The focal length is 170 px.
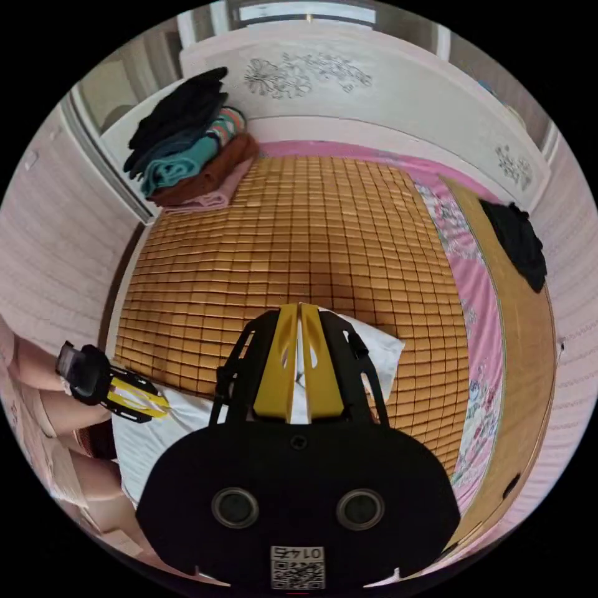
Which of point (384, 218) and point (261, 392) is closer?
point (261, 392)

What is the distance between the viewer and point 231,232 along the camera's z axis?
340mm

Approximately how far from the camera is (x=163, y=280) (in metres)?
0.31

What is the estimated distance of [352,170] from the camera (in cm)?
42.3

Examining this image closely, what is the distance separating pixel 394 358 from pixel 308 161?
582 millimetres

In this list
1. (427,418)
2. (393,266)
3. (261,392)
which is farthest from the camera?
(393,266)

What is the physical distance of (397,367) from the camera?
24.7 cm

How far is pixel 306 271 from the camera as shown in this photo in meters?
0.30

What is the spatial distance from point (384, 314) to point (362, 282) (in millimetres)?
68

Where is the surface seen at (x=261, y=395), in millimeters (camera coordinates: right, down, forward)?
(-15, 36, 62)

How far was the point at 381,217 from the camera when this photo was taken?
351 millimetres

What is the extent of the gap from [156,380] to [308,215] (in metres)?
0.46

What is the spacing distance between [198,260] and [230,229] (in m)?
0.10

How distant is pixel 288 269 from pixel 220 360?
0.19 meters

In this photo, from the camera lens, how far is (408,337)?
0.859ft

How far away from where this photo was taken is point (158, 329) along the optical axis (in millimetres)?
274

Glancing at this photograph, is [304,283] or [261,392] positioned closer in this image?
[261,392]

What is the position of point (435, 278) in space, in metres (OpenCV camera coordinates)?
(0.283, -0.055, 0.297)

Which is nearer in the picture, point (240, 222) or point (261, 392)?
point (261, 392)

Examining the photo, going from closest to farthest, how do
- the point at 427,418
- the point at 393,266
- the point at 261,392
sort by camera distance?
the point at 261,392 < the point at 427,418 < the point at 393,266

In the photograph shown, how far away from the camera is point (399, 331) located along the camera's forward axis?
0.872 ft

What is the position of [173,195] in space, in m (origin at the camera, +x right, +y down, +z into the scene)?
(-0.332, -0.286, 0.333)

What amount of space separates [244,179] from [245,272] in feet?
1.07
